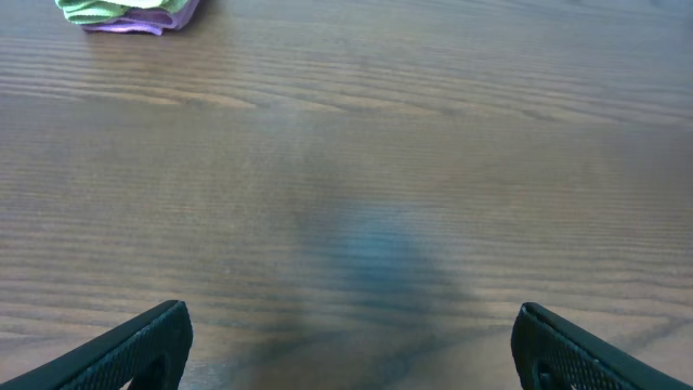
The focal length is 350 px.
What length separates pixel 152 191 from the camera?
237mm

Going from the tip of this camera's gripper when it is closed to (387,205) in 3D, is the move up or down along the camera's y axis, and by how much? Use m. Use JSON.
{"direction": "up", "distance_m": 0.027}

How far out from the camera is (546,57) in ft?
1.267

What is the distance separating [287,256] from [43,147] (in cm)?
19.7

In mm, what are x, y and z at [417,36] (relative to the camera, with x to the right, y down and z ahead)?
(75, -175, 386)

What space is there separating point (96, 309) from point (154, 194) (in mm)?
78

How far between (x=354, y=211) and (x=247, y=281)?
3.27 inches

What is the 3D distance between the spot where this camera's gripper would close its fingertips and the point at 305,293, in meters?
0.117

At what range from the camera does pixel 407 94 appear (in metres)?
0.324

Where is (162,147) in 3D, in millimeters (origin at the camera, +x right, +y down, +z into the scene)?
(-139, -35, 260)

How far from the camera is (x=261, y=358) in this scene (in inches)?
7.27

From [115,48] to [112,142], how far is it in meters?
0.124

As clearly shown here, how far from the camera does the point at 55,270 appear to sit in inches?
7.90

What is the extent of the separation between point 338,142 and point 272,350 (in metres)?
0.159

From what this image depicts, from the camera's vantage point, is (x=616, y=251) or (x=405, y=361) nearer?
(x=405, y=361)

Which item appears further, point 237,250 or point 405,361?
point 237,250

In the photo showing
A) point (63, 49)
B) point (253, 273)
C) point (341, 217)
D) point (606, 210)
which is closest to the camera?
point (253, 273)

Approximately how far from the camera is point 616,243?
249 millimetres

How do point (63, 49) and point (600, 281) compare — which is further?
point (63, 49)

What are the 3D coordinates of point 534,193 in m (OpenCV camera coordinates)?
(0.142, -0.002, 0.269)

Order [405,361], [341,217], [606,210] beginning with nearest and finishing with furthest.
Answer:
1. [405,361]
2. [341,217]
3. [606,210]

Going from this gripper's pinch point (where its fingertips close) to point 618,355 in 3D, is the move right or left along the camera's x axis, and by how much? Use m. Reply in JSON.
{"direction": "right", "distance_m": 0.051}

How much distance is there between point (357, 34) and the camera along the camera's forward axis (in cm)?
37.5

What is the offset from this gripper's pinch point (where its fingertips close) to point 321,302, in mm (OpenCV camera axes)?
(-16, 29, 110)

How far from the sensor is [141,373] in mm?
78

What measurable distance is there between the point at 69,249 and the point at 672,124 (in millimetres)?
509

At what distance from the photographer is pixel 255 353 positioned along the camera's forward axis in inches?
7.31
